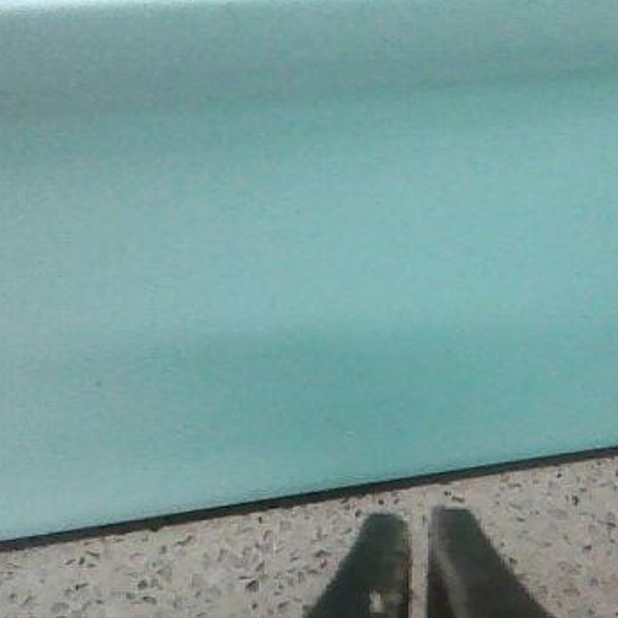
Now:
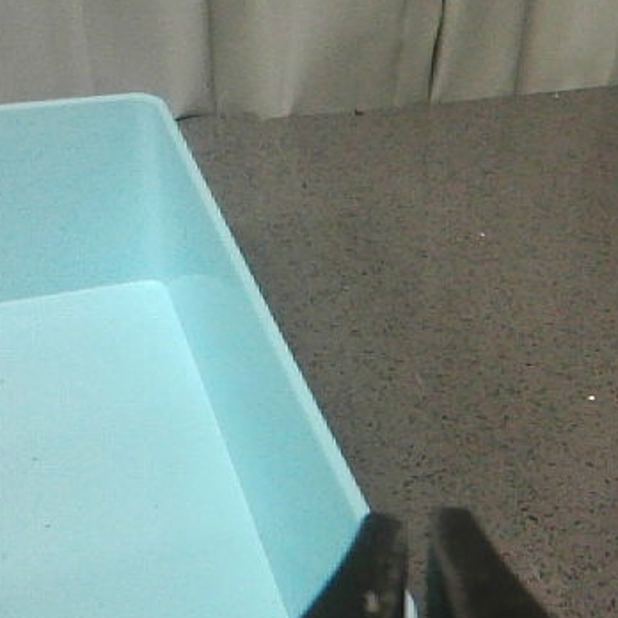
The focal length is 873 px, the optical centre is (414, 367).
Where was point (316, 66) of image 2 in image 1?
out of view
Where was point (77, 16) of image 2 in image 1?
out of view
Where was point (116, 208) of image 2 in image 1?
out of view
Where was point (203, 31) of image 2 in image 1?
out of view
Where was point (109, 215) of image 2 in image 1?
out of view
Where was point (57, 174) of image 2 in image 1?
out of view
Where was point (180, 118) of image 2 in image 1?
out of view
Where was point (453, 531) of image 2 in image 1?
on the gripper
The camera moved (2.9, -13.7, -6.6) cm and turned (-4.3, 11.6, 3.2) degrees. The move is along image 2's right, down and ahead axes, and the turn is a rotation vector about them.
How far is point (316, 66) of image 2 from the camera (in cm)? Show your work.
Same point in image 1: out of view, so can't triangulate
Estimated depth ≈ 63.4 cm
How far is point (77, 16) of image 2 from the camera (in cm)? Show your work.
Same point in image 1: out of view, so can't triangulate
Estimated depth ≈ 56.4 cm
